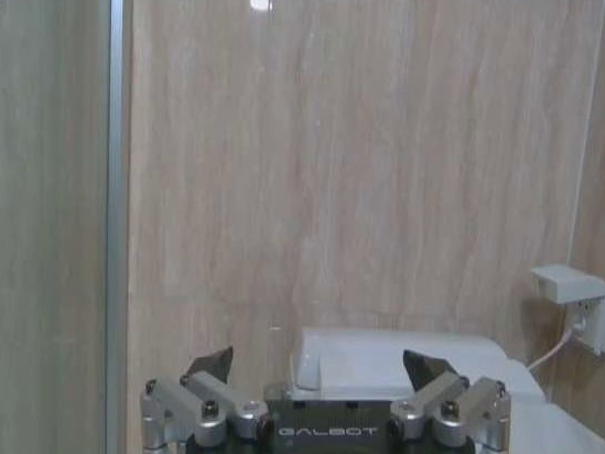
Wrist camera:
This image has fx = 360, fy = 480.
<question>Estimate depth: the wall socket at pixel <583, 305>. [mm]</question>
<answer>749 millimetres</answer>
<question>I wonder if the tank at pixel <390, 361> is further away from the camera than pixel <412, 6>. Answer yes or no.</question>
<answer>No</answer>
<question>Along the viewing direction, how far away is pixel <73, 310>? [mm]</question>
<answer>678 millimetres</answer>
<question>Guess how far pixel <342, 263> is from the lens. [mm]</question>
<answer>799 millimetres</answer>
<question>Estimate the camera's range to pixel <67, 325>. [mm]</question>
<answer>673 millimetres</answer>
<question>Give an estimate of the distance between the wall socket at pixel <583, 305> and the tank at pixel <390, 361>. [mm]</question>
<answer>479 millimetres</answer>
<question>Please report the distance between the lens and pixel <98, 184>. [mm]</question>
<answer>697 millimetres</answer>
